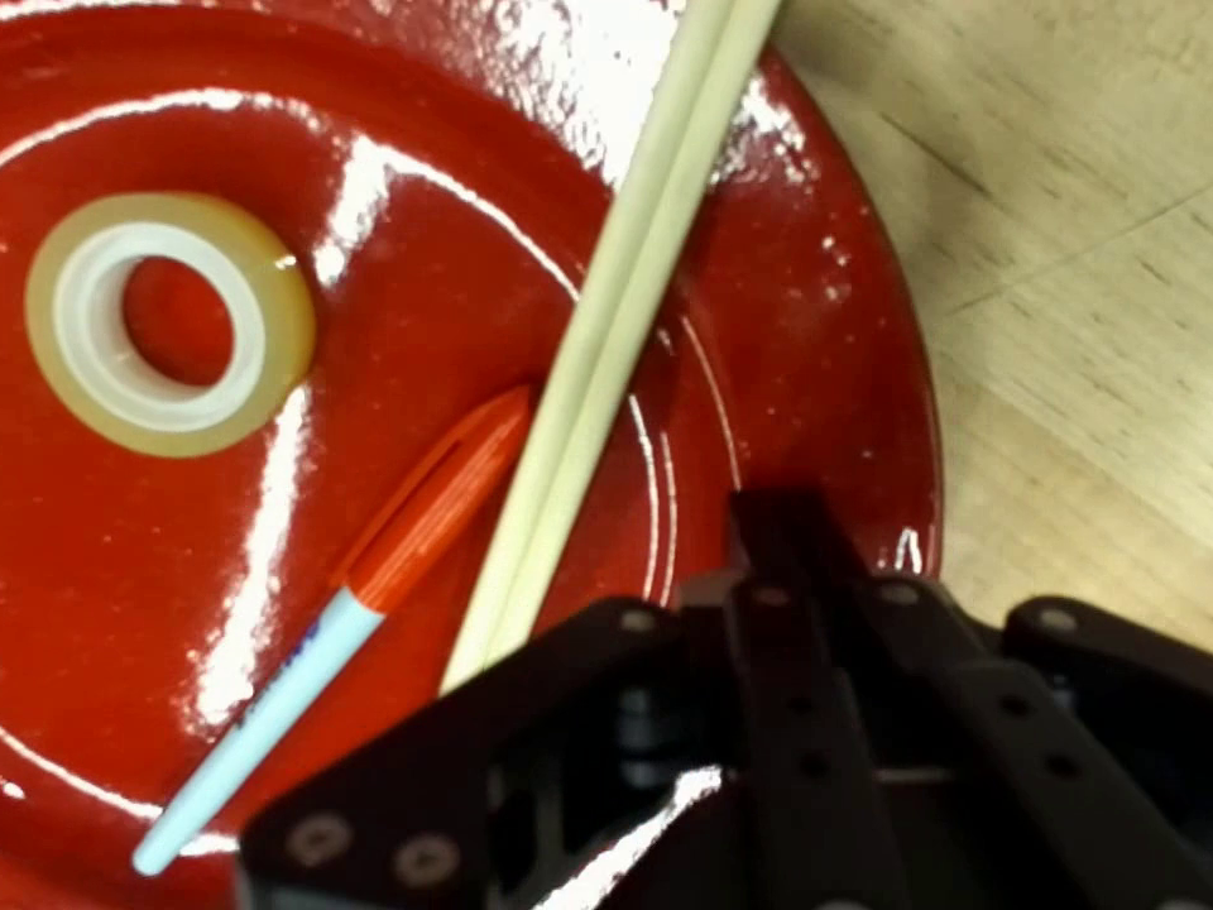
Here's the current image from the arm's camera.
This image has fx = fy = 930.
In image terms, the vertical direction the tape roll must move to reach the red plate at (61,595) is down.
Horizontal centring requires the tape roll to move toward the right.
